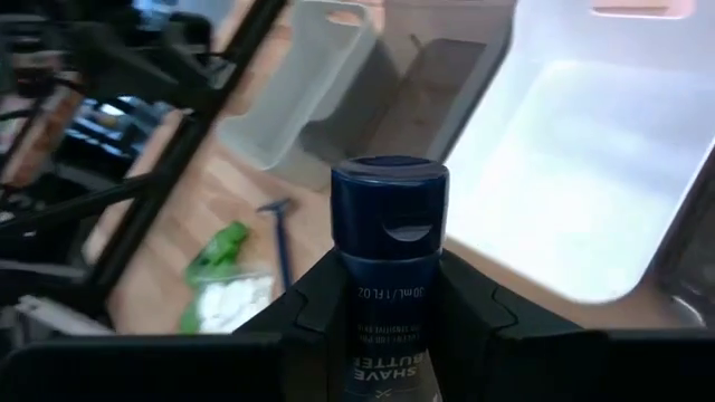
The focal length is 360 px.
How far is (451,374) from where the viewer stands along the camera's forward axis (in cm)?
7.7

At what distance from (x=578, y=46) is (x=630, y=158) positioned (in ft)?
0.322

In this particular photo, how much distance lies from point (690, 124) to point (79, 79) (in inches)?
17.84

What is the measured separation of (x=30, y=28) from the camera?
262 millimetres

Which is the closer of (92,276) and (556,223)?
(556,223)

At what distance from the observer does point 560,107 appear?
29.6 cm

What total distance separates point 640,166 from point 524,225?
85mm

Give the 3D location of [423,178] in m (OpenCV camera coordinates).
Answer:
(0.014, -0.005, 0.079)

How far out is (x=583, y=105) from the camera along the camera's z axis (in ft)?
0.938

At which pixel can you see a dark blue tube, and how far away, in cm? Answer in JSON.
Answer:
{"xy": [389, 257], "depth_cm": 8.1}

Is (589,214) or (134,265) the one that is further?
(134,265)

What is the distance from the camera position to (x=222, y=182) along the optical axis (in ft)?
1.738

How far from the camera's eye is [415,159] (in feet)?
0.323

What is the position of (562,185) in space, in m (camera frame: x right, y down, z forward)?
(0.155, -0.011, 0.275)

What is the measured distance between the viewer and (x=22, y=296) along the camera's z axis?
19.97 inches

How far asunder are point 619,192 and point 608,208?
0.044 feet

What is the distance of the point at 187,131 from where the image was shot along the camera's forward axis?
23.73 inches

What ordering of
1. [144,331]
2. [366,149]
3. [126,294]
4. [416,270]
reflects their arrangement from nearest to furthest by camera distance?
[416,270], [366,149], [144,331], [126,294]
